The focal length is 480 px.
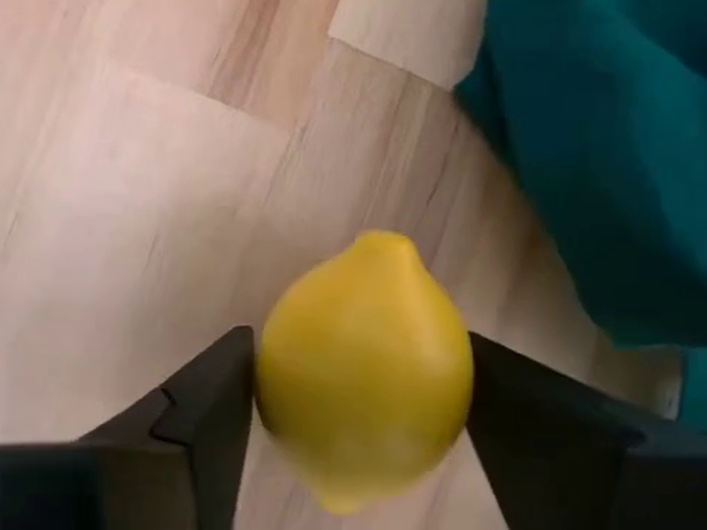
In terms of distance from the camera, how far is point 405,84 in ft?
0.410

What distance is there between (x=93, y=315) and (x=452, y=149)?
99 mm

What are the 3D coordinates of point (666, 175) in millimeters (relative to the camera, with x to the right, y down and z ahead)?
(57, -16, 93)

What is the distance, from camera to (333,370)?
0.284ft

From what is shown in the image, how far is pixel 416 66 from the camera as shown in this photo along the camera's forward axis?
126mm

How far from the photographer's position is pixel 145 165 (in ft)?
0.350

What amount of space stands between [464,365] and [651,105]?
2.42 inches

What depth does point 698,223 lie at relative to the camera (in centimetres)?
9.0

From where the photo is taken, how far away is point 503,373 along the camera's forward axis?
0.294ft

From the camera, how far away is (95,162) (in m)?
0.103

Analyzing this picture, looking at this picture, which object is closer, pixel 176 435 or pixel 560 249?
pixel 176 435

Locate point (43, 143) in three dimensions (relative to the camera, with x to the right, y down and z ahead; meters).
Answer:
(-0.070, -0.027, 0.100)

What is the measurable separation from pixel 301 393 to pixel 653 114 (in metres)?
0.085

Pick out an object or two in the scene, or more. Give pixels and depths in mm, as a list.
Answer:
- yellow toy lemon (363, 367): 86 mm

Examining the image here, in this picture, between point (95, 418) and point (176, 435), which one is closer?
point (176, 435)

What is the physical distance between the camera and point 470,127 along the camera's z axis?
0.130m

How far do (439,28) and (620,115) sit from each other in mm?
53

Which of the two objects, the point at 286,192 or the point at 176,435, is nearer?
the point at 176,435
